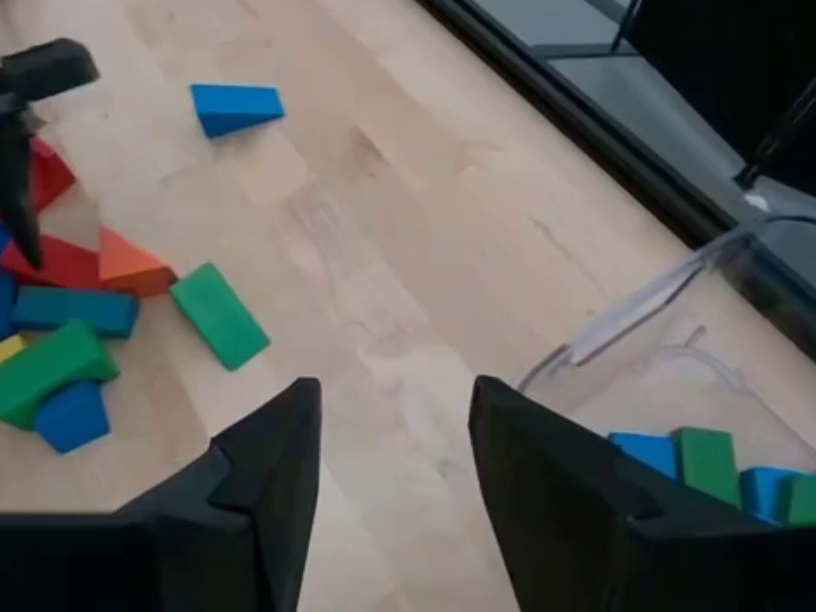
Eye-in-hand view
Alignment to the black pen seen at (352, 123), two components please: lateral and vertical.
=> I can't find the black pen in this picture.
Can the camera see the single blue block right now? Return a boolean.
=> True
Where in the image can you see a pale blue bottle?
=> I don't see a pale blue bottle.
